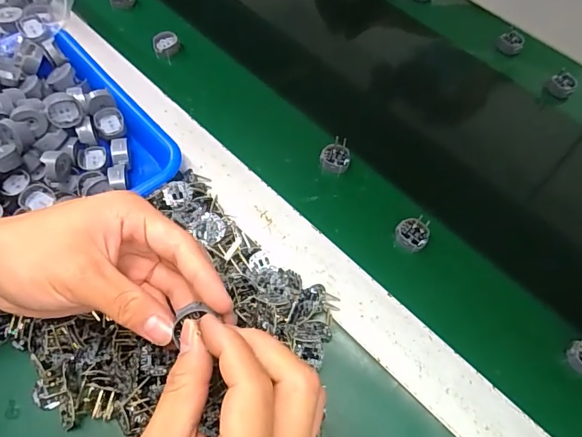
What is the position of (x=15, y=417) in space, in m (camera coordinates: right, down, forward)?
(-0.196, 0.142, 0.310)

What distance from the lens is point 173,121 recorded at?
17.54 inches

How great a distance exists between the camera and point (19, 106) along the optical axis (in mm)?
377

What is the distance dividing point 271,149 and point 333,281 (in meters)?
0.157

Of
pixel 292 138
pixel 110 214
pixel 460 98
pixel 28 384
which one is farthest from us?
pixel 460 98

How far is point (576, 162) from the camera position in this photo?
2.258ft

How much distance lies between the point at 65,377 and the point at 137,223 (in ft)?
0.523

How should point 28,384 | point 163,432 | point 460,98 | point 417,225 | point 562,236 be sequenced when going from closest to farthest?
1. point 163,432
2. point 28,384
3. point 417,225
4. point 562,236
5. point 460,98

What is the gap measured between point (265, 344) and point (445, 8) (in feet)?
1.851

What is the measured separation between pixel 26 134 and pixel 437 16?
525 mm

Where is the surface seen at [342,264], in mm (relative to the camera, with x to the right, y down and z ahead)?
(44, 39, 373)

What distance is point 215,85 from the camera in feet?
1.596

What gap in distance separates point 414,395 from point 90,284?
244 millimetres

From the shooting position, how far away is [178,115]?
0.446m

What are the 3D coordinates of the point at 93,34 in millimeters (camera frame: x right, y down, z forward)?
(-225, -210, 495)

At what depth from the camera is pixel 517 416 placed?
320 mm

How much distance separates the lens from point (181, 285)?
0.865ft

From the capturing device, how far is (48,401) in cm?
31.4

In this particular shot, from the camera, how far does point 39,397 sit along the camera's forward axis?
12.41 inches

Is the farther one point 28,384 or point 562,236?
point 562,236

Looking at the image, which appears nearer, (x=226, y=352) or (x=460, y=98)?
(x=226, y=352)

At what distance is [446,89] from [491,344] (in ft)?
2.258
